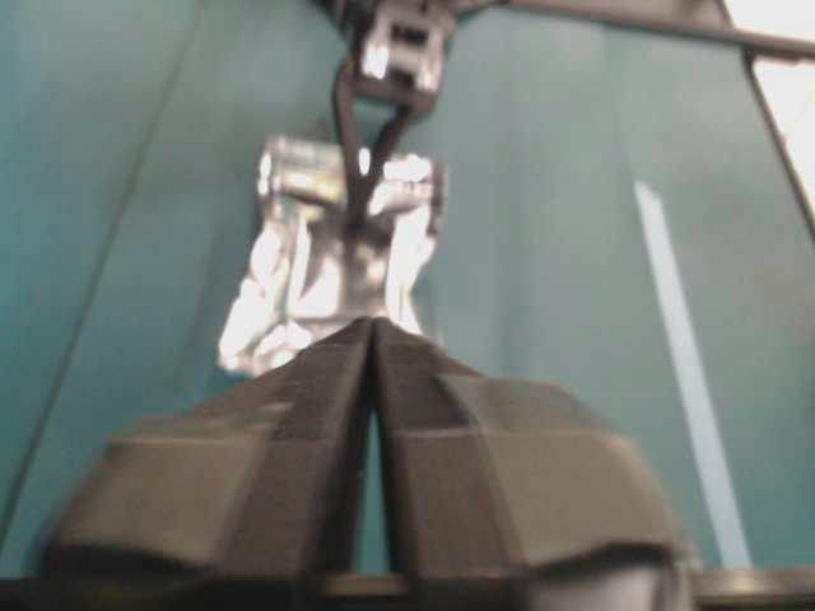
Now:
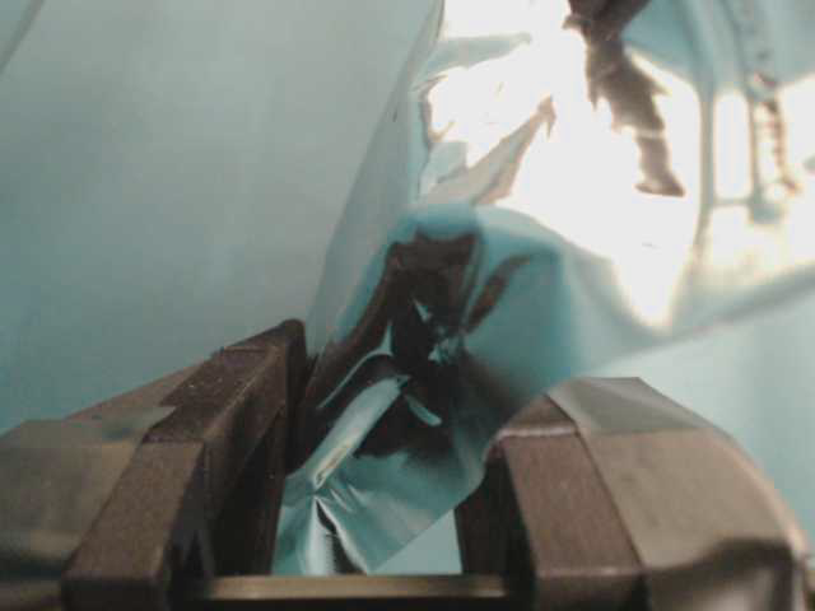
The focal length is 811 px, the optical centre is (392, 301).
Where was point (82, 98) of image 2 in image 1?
[177, 239]
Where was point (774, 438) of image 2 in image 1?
[501, 363]
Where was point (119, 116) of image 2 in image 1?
[195, 246]
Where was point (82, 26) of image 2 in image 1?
[171, 205]
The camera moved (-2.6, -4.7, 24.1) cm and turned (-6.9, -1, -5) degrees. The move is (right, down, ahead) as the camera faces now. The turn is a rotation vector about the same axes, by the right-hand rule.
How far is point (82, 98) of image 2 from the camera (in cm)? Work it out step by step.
Same point in image 1: (177, 239)
Lens distortion: small
With the camera's turn undone = (177, 239) rotated by (6.9, 1, 5) degrees = (199, 122)
Disparity in x = 199 - 82 = 117 px
Pixels from centre = 199 - 392 = -193 px
Depth = (focal length * move right - pixels from centre * move ahead) / disparity = (811 * (-2.6) - (-193) * 24.1) / 117 = (-2108.6 - (-4651.3)) / 117 = 2542.7 / 117 = 21.7 cm
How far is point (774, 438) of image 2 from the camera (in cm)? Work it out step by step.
Same point in image 1: (501, 363)
Lens distortion: small
With the camera's turn undone = (501, 363) rotated by (6.9, 1, 5) degrees = (514, 275)
Disparity in x = 514 - 774 = -260 px
Pixels from centre = 514 - 392 = 122 px
Depth = (focal length * move right - pixels from centre * move ahead) / disparity = (811 * (-2.6) - 122 * 24.1) / (-260) = (-2108.6 - 2940.2) / (-260) = -5048.8 / (-260) = 19.4 cm
